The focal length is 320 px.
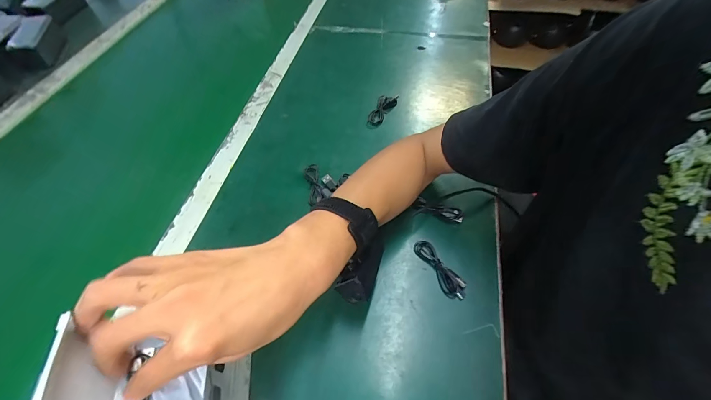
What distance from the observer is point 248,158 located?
1.683ft

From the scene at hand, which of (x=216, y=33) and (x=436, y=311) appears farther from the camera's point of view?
(x=216, y=33)

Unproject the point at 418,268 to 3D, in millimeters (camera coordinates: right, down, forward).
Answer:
(77, 84, 395)

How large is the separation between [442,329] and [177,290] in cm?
27.1

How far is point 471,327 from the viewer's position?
0.352 metres

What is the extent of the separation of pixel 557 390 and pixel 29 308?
3.094 ft

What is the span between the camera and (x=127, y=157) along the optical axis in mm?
855

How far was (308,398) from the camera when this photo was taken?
31.4cm

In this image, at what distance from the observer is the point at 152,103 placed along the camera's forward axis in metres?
0.881

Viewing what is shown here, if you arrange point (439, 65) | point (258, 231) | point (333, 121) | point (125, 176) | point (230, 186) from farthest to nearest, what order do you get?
point (125, 176)
point (439, 65)
point (333, 121)
point (230, 186)
point (258, 231)

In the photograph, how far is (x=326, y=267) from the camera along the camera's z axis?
258 millimetres

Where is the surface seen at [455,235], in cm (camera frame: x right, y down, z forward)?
(12.8, 4.6, 41.3)

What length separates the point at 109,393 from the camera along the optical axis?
22.3cm

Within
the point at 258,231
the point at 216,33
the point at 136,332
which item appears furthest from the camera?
the point at 216,33

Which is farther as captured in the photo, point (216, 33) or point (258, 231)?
point (216, 33)

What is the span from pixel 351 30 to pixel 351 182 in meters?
0.526

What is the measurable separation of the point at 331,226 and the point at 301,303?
7.1 centimetres

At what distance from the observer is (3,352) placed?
0.617 metres

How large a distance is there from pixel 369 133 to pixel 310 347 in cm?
33.9

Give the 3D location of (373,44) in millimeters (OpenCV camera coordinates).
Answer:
(38, -330, 680)

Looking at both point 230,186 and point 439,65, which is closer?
point 230,186

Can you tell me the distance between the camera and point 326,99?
1.859 feet

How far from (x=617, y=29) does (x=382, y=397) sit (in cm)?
36.3
